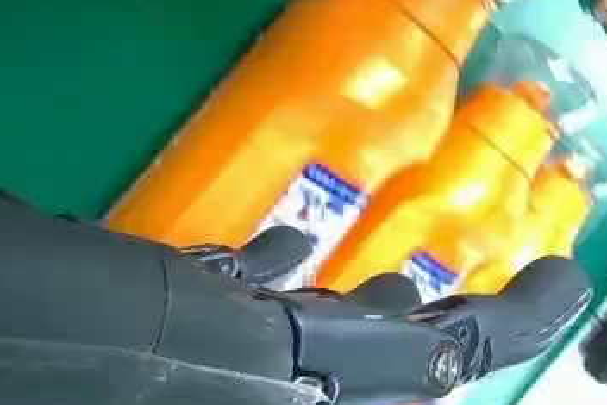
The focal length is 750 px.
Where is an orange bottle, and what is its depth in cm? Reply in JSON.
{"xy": [330, 107], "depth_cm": 26.5}
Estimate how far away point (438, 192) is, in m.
0.359
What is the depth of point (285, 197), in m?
0.264
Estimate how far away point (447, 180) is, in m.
0.361
